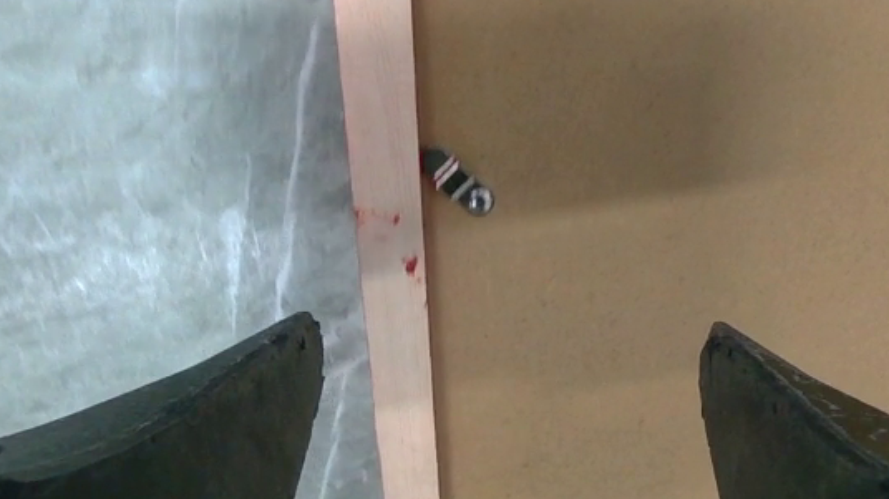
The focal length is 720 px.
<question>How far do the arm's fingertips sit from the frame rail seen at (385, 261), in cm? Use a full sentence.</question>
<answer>The straight-line distance between the gripper tips and the frame rail seen at (385, 261) is 3.9cm.</answer>
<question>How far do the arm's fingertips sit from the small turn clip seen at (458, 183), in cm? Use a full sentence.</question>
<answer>The straight-line distance between the gripper tips and the small turn clip seen at (458, 183) is 4.3cm.</answer>
